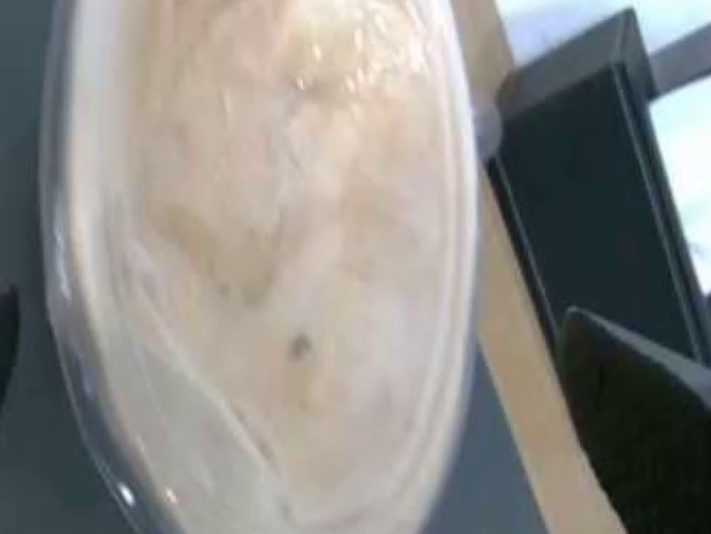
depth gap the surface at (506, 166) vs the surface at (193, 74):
27.3 centimetres.
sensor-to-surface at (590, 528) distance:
50.2 centimetres.
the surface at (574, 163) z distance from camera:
47.3 centimetres.
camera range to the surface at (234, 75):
23.2 centimetres.
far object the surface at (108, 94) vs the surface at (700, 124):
The surface at (700, 124).
